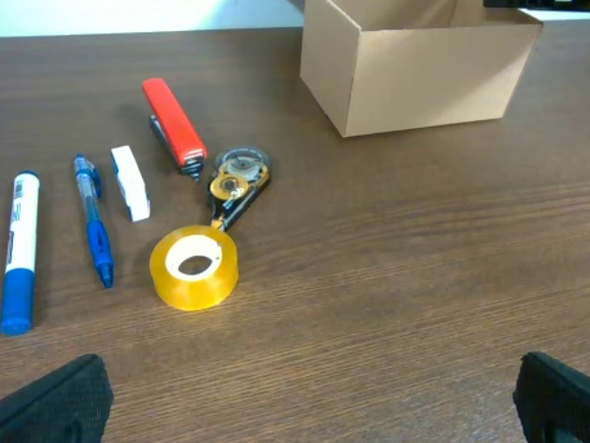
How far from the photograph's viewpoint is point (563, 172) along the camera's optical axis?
1.276 feet

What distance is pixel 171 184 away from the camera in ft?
1.129

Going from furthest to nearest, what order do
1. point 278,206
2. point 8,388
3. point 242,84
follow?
point 242,84
point 278,206
point 8,388

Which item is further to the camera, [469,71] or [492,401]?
[469,71]

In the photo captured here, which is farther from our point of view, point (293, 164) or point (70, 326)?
point (293, 164)

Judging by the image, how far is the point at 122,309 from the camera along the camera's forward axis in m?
0.260

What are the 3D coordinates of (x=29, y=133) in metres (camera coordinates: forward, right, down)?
(0.383, -0.235, -0.078)

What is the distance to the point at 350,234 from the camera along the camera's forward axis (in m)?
0.316

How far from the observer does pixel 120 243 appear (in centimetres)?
29.8

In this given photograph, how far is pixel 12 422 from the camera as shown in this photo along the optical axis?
0.222 feet

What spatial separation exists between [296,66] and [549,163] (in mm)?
301

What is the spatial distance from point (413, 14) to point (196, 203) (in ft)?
1.148

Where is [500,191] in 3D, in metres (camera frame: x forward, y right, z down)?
(0.362, 0.183, -0.026)

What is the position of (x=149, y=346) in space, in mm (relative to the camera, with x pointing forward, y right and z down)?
(244, -83, 72)

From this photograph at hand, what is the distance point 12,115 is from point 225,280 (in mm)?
291

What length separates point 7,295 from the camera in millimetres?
248

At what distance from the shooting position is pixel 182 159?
0.330 metres

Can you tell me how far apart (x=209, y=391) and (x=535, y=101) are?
1.595 feet

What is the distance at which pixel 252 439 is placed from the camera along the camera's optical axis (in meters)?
0.211

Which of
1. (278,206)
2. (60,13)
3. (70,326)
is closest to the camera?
(70,326)

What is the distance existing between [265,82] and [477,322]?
1.123ft

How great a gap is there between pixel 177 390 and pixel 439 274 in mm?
187

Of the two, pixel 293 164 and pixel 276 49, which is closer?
pixel 293 164
